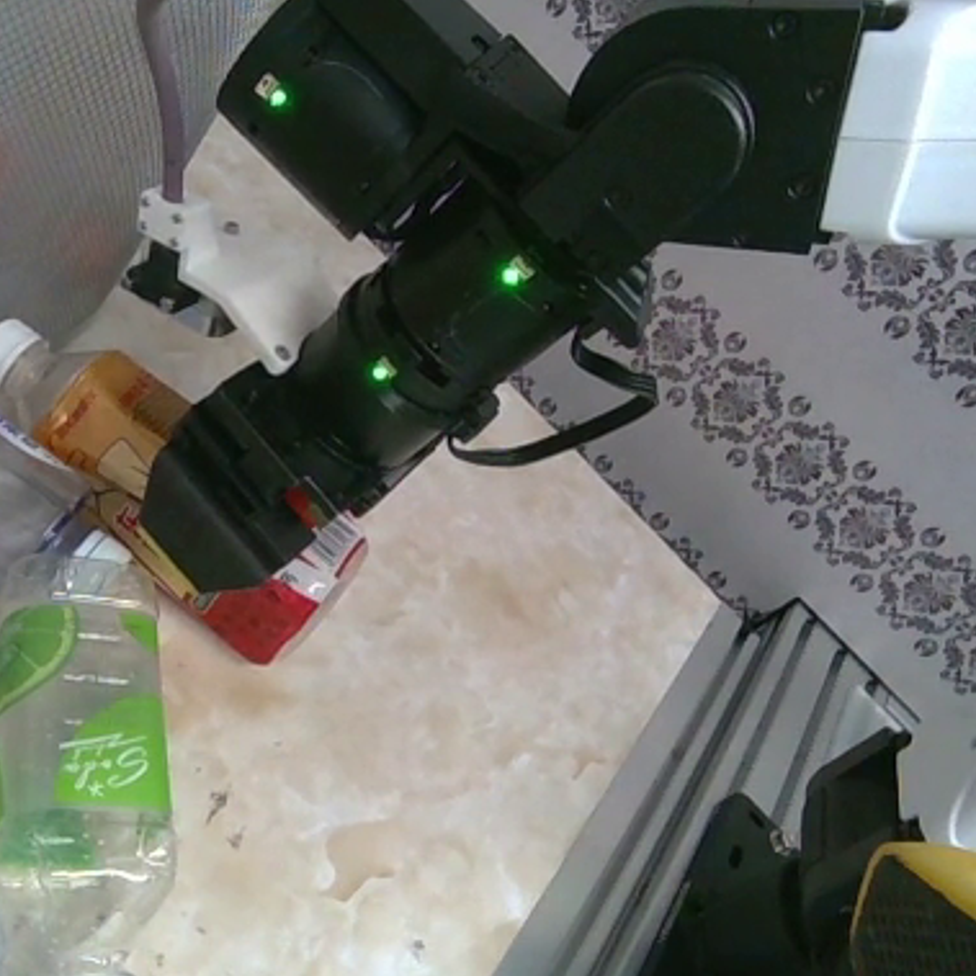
Suppose you stand behind the camera facing the same way. Which shoulder, right or left, is the white-capped bottle at (96, 405) closer to? Left
To get the green-labelled bottle at (65, 755) centred in the shot as soon as possible, should the camera turn right or left? Left
If the gripper needs to retreat from the white-capped bottle at (96, 405), does it go left or right from the camera's viewpoint? Right
If the gripper moved sideways into the green-labelled bottle at (65, 755), which side of the gripper, left or right, would lead into the contact, as the camera sees it? Left
